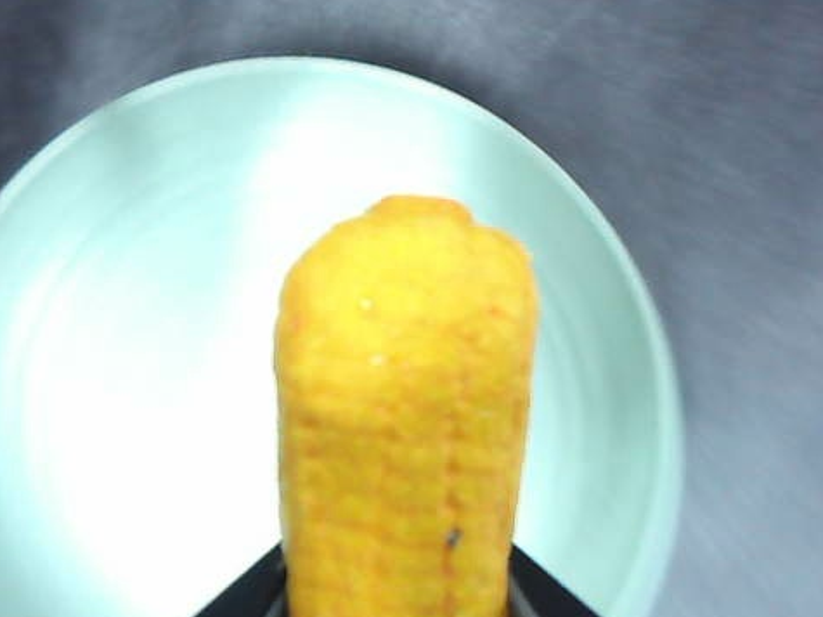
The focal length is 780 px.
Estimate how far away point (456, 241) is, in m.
0.09
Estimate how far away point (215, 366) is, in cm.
22.4
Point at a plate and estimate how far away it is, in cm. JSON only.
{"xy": [71, 427], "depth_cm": 22.3}
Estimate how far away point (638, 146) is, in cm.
22.6
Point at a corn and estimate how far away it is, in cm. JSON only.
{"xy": [406, 493], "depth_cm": 9.1}
